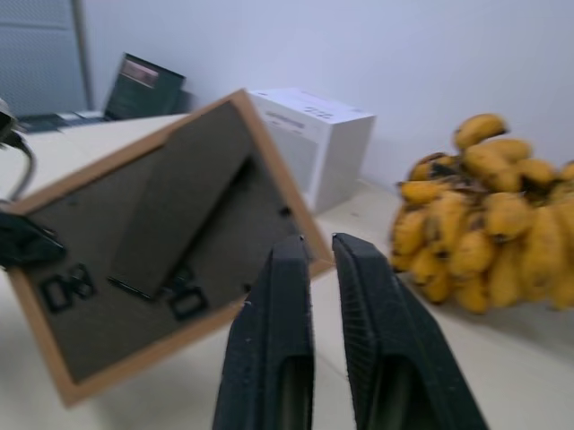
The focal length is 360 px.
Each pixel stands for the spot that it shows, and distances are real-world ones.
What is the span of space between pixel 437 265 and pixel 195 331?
11.94 inches

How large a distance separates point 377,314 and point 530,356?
415mm

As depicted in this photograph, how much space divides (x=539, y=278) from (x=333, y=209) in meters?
0.334

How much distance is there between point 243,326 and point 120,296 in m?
0.170

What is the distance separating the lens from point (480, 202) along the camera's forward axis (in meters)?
0.383

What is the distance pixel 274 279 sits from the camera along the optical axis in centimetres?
7.2

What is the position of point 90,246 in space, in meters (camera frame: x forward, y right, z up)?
(0.215, -0.119, -0.020)

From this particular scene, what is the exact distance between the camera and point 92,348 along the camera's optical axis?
20.4 centimetres

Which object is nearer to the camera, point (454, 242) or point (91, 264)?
point (91, 264)

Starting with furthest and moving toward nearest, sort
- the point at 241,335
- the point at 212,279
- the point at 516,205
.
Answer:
the point at 516,205, the point at 212,279, the point at 241,335

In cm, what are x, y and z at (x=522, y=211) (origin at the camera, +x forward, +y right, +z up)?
(34.0, 23.3, 0.3)

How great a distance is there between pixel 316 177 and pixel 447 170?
0.642ft

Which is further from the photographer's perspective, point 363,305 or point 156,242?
point 156,242

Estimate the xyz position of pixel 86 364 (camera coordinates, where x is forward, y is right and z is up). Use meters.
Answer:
(0.203, -0.115, -0.087)

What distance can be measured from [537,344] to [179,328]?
39.9 centimetres

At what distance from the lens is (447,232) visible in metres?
0.371

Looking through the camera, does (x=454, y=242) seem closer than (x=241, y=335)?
No

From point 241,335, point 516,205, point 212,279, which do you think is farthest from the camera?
point 516,205

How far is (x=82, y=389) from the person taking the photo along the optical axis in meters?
0.201

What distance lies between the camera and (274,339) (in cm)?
6.1

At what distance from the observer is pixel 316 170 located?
55.8 cm

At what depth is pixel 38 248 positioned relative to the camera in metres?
0.211

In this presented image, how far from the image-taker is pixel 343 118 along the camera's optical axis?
0.566m
